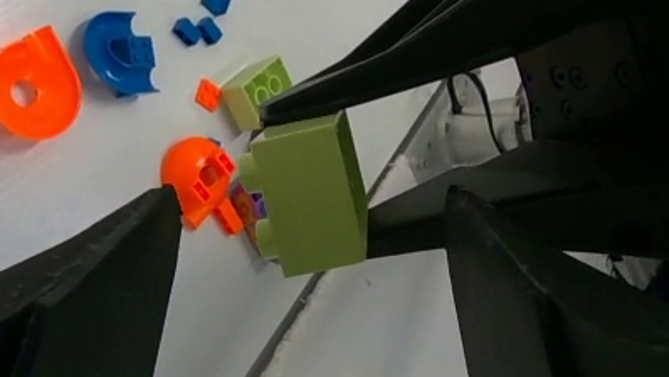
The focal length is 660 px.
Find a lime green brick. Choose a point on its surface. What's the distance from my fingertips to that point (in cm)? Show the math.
Where the fingertips would meet: pixel (307, 204), depth ≈ 14.9 cm
Lime green brick: pixel (300, 164), depth ≈ 14.4 cm
Ahead = object depth − fingertip depth = 14.4 − 14.9 = -0.5 cm
Right of the fingertips ≈ -0.1 cm
Down from the fingertips ≈ -0.9 cm
Total distance = √(ahead² + right² + down²) = √((-0.5)² + (-0.1)² + (-0.9)²) = 1.0 cm
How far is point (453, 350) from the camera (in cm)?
63.3
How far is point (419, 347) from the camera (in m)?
0.581
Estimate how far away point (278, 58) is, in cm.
44.8
